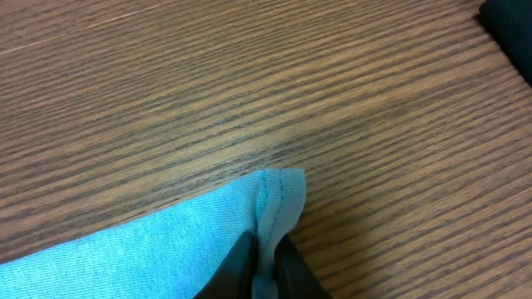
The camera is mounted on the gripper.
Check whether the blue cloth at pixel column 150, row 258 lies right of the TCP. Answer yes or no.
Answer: No.
